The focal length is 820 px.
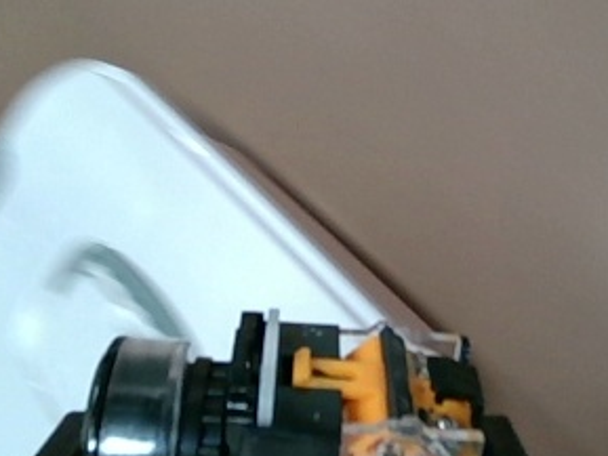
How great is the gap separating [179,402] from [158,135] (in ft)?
1.09

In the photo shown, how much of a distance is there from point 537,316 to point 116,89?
28.3 centimetres

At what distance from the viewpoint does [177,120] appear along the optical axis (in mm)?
465

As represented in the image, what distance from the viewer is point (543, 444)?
1.573 feet

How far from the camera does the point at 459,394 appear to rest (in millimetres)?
146

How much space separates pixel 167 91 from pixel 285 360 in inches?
21.47

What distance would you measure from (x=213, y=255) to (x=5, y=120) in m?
0.43

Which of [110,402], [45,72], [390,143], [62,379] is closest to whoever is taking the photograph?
[110,402]

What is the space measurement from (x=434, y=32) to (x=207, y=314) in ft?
0.82

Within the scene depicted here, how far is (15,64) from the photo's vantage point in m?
0.77

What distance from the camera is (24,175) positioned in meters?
0.50

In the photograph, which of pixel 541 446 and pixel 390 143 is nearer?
pixel 541 446

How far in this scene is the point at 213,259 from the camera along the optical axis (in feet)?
1.40

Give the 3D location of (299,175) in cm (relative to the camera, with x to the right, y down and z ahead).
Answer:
(-0.3, -3.8, 58.6)

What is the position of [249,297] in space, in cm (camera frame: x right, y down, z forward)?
(-2.7, 3.4, 41.3)

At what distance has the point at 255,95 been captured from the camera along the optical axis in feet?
2.02

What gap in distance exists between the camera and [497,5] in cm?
51.9

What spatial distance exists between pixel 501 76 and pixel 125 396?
0.42m

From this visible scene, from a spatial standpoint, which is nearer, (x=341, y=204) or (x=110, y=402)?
(x=110, y=402)

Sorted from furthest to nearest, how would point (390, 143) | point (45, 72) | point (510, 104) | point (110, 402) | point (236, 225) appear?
point (45, 72)
point (390, 143)
point (510, 104)
point (236, 225)
point (110, 402)

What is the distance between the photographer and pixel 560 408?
1.562 feet

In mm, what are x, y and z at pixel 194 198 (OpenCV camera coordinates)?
(-58, -16, 439)

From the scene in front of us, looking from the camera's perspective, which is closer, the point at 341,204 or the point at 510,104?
the point at 510,104
